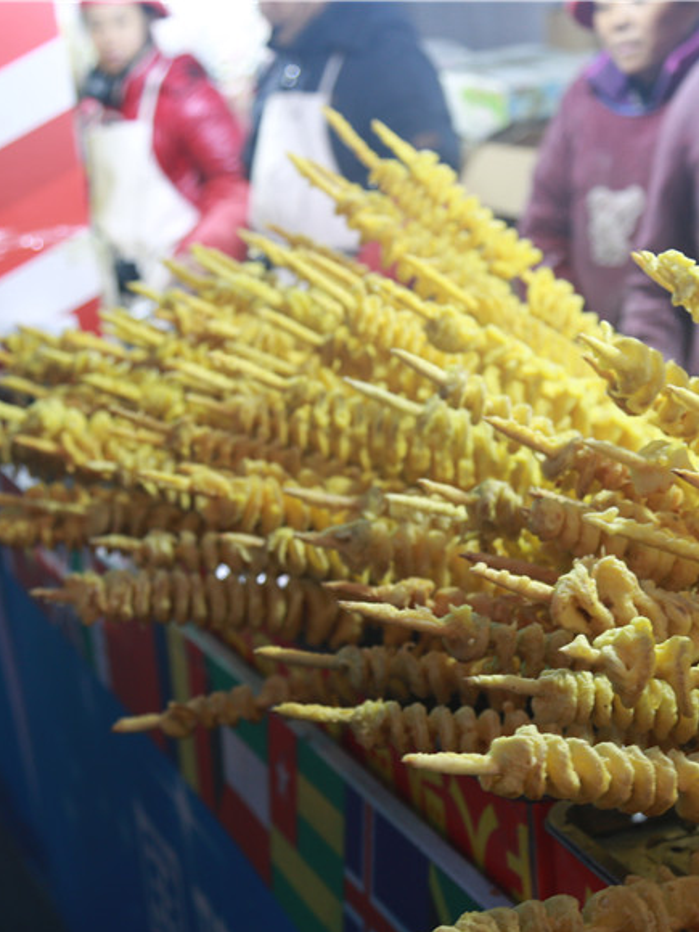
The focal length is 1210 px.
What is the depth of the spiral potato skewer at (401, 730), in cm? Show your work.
Edge pixels: (272, 710), (515, 729)
True size ~ 14.4 cm
Size in pixels = sqrt((515 - 272)**2 + (729 - 710)**2) = 244 px
Depth = focal length * true size / size in pixels = 1210 * 14.4 / 244 = 71.4 cm
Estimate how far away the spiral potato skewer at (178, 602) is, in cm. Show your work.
Edge pixels: (33, 591), (361, 624)
True size ~ 24.3 cm
Size in pixels = sqrt((361 - 33)**2 + (624 - 591)**2) = 330 px
Depth = focal length * true size / size in pixels = 1210 * 24.3 / 330 = 89.1 cm
